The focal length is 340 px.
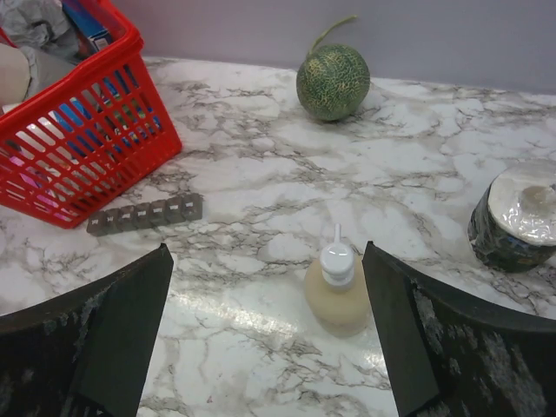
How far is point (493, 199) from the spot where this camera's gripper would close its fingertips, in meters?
0.339

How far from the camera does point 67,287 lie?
21.60 inches

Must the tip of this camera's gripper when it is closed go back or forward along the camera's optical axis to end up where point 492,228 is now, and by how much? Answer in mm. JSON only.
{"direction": "forward", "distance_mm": 233}

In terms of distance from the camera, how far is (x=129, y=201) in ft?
2.006

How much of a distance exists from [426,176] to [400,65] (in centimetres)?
22.8

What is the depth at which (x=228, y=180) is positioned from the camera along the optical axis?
592mm

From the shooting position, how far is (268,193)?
0.564 metres

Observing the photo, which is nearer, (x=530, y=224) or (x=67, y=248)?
(x=530, y=224)

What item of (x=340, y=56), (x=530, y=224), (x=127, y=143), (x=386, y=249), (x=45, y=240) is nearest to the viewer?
(x=530, y=224)

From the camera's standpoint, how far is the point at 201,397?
1.424 ft

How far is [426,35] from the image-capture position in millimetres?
548

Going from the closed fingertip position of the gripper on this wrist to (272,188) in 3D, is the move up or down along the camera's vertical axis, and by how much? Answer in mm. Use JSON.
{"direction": "up", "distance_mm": 56}

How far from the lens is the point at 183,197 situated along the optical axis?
22.47 inches

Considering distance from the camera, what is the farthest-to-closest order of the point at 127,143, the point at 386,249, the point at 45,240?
the point at 45,240
the point at 127,143
the point at 386,249

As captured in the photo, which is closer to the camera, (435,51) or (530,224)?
(530,224)

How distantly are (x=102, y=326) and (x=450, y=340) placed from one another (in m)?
0.088

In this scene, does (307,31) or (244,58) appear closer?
(307,31)

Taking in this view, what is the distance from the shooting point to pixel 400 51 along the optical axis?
59.0 cm

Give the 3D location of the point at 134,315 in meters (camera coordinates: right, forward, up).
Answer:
(-0.048, 0.111, -0.035)

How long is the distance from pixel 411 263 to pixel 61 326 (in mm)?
455

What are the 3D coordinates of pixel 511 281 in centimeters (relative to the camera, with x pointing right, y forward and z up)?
(29.6, 43.2, -9.1)

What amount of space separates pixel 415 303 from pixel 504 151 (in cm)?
54.0

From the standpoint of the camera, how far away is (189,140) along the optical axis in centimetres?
65.5

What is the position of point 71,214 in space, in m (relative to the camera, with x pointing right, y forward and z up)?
(-0.354, 0.573, -0.007)

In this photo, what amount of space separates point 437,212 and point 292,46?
41.6cm

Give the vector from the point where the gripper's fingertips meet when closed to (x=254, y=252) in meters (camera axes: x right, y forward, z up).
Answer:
(-0.032, 0.368, -0.044)

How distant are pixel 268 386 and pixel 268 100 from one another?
498 millimetres
